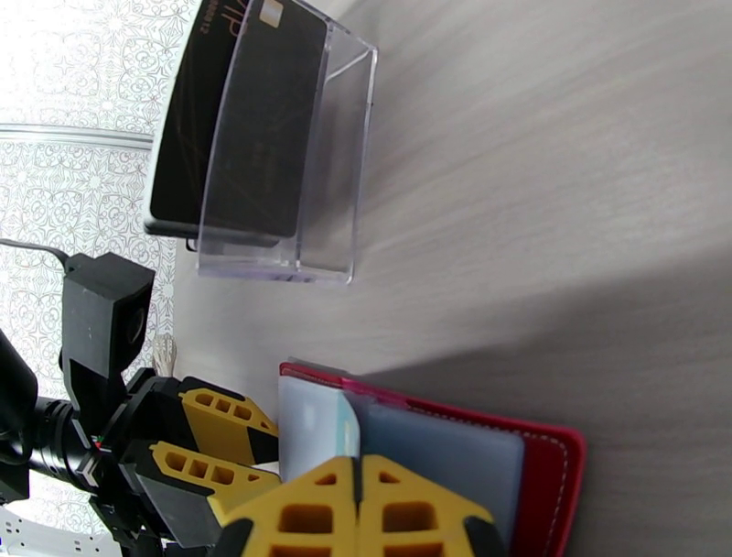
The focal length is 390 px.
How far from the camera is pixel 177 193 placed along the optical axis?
9.2cm

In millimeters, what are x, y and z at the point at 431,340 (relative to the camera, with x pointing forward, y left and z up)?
(112, -20, -16)

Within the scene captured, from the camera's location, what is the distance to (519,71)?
8.6cm

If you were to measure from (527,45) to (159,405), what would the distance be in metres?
0.230

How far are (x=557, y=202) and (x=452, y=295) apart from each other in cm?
4.0

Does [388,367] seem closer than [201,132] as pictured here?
No

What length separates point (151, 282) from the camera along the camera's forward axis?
15.7 cm

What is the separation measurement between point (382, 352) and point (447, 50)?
0.347ft

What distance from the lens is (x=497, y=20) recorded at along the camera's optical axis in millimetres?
91

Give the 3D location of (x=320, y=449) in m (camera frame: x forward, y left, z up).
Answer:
(0.141, 0.017, -0.065)

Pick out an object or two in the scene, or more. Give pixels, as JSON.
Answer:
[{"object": "clear stand", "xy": [352, 183]}]

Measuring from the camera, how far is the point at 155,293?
730mm

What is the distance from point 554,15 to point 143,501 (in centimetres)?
24.9

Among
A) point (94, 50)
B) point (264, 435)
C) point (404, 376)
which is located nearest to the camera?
point (404, 376)

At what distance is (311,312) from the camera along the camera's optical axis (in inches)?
6.95

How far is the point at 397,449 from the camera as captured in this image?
0.341 feet

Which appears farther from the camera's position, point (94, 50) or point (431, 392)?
point (94, 50)

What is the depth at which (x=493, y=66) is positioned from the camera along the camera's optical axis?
9.4 cm
